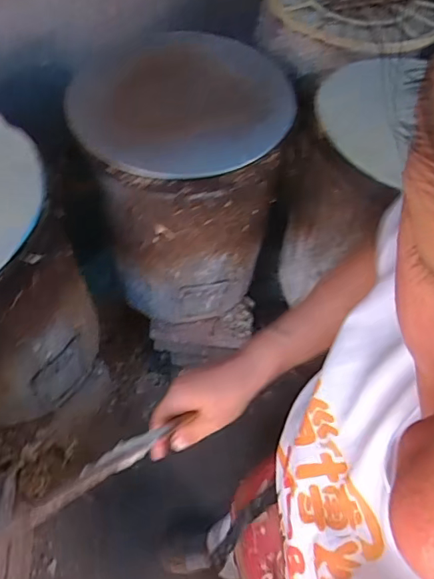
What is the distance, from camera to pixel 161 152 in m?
0.730

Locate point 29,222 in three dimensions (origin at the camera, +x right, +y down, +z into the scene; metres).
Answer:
(-0.259, -0.092, 0.660)

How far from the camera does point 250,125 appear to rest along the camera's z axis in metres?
0.783

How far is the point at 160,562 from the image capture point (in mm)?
1220

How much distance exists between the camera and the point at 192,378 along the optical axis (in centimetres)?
48.5

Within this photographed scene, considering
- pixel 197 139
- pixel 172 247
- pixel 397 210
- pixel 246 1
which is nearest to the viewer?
pixel 397 210

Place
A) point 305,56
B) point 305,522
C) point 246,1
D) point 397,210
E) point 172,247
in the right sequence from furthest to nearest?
point 246,1
point 305,56
point 172,247
point 397,210
point 305,522

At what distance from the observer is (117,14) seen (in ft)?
3.651

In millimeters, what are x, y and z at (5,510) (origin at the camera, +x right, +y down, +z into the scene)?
(-423, 439, 984)

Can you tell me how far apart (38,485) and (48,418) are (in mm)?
368

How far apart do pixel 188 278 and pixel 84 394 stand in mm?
370

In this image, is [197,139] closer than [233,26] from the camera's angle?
Yes

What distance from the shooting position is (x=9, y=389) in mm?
865

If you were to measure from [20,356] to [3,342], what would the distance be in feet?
0.220

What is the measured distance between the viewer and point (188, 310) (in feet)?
3.588

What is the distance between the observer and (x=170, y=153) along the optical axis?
73.1 cm

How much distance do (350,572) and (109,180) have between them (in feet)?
2.052

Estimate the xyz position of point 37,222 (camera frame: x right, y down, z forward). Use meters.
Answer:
(-0.248, -0.093, 0.662)

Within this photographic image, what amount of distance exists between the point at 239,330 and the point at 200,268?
0.860 feet

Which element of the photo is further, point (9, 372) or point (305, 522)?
point (9, 372)

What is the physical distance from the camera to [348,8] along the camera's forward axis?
3.387 feet

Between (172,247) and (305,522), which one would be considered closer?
(305,522)

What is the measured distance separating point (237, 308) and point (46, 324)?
1.628ft
